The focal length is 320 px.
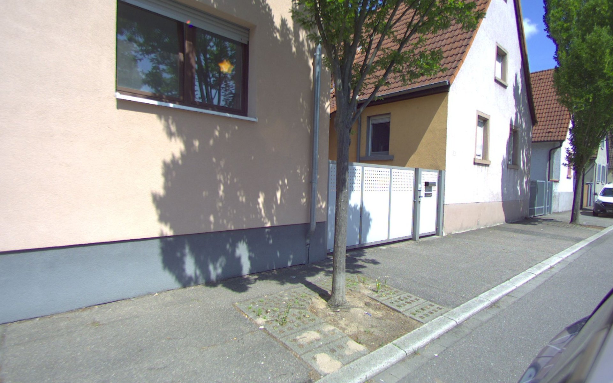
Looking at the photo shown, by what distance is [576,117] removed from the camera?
11189 millimetres

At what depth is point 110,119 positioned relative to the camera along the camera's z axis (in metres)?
3.39

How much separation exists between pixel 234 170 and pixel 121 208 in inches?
57.4

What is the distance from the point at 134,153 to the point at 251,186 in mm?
1571

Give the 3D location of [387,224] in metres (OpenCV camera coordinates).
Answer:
(1.91, 0.80, 7.16)

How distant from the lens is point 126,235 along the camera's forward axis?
11.6 feet

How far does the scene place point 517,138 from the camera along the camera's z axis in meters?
12.6

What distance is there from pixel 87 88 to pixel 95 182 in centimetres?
93

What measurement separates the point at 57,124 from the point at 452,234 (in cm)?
876

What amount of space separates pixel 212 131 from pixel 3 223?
224cm

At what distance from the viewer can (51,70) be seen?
3.06 metres

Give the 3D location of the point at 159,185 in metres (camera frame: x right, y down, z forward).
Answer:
(-1.69, -0.03, 3.76)

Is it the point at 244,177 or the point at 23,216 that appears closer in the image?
the point at 23,216

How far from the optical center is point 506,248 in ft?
23.7

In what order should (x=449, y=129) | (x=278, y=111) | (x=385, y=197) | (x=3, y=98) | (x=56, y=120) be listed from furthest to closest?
1. (x=449, y=129)
2. (x=385, y=197)
3. (x=278, y=111)
4. (x=56, y=120)
5. (x=3, y=98)

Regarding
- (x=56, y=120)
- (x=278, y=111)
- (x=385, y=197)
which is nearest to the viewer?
(x=56, y=120)

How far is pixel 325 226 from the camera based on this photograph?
5.64m

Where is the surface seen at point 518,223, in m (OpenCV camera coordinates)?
(8.00, 1.26, 11.70)

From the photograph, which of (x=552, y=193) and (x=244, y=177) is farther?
(x=552, y=193)

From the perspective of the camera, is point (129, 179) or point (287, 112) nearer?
point (129, 179)

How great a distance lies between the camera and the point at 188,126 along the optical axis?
12.9 feet

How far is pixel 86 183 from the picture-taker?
329 centimetres

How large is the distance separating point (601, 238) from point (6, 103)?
13104 mm
